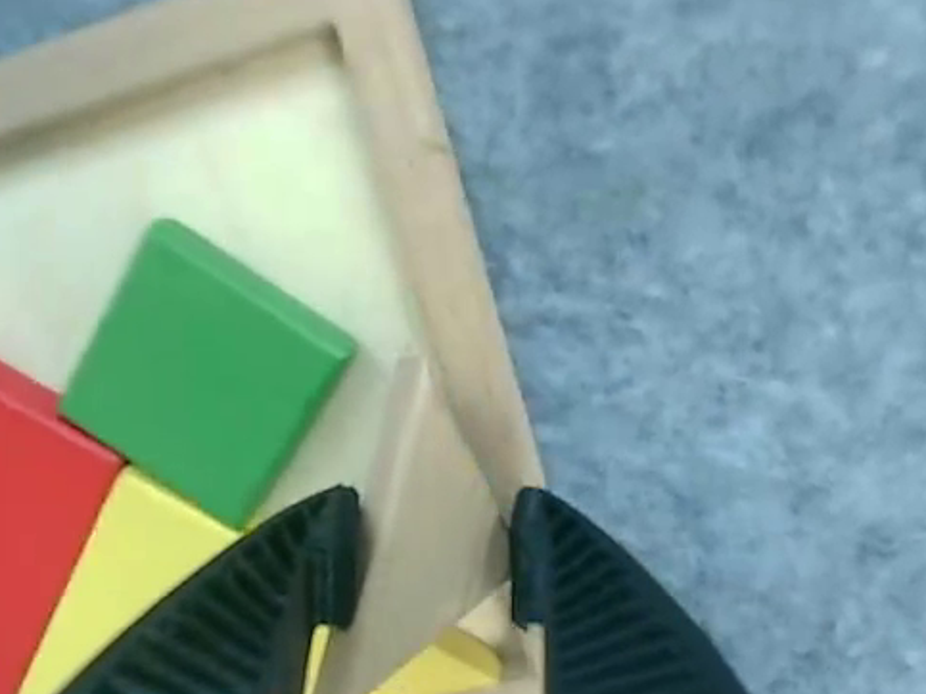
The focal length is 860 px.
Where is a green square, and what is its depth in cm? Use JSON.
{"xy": [206, 374], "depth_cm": 13.0}
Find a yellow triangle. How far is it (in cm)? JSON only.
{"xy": [150, 537], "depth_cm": 13.8}
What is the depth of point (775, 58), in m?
0.116
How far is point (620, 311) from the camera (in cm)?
12.8
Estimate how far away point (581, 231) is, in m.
0.126
